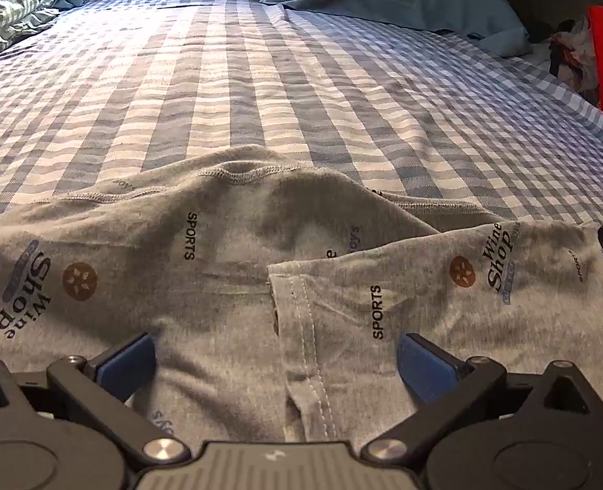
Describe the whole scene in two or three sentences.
A greyish-beige garment printed with words and small orange emblems lies partly folded on a checked cloth. Two dark gripper fingers with blue pads reach in from the bottom of the view. Some plain blue-green fabric is at the far edge.
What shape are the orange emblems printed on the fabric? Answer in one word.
Round
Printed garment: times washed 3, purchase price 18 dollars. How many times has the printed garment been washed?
The printed garment has been washed 3 times.
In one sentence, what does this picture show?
A robot gripper is positioned over a printed, folded piece of clothing on a checked cloth.
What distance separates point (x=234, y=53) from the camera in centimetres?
47.1
